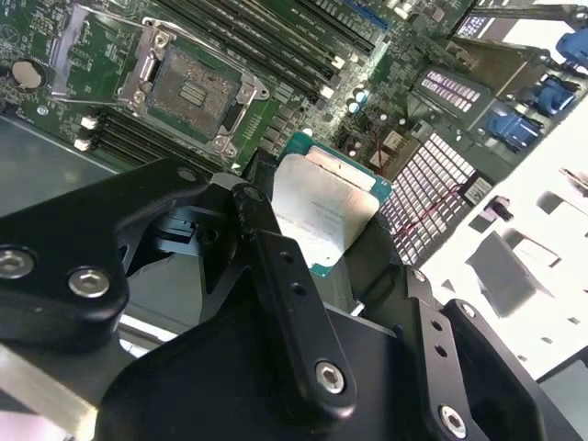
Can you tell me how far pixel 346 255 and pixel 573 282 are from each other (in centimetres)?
39.0

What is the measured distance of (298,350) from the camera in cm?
6.5

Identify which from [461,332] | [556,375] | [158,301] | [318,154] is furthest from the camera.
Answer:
[556,375]

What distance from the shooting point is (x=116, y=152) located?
306 mm

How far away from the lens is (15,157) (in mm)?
260

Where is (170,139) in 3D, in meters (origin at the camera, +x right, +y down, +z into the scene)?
(-0.101, -0.065, 0.301)

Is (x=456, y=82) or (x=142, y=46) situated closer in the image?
(x=456, y=82)

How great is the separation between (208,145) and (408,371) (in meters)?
0.260

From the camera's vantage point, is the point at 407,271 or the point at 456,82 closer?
the point at 407,271

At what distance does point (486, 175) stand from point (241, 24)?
195 mm

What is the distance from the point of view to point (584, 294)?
41.4cm

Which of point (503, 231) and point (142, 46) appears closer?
point (142, 46)

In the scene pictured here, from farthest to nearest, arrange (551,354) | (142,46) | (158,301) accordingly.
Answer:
(551,354)
(142,46)
(158,301)

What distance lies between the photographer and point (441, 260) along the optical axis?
178mm

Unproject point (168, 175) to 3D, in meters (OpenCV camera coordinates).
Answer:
(-0.035, -0.012, 0.103)

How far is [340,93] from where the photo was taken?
284mm

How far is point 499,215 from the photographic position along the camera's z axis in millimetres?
163

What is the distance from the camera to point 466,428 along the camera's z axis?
0.068m

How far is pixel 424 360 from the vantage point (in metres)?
0.081

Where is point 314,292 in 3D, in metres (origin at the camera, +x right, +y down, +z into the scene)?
(0.005, 0.017, 0.083)

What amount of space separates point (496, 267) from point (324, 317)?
0.232m

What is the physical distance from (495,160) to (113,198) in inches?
6.66

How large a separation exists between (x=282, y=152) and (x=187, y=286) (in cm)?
15.0
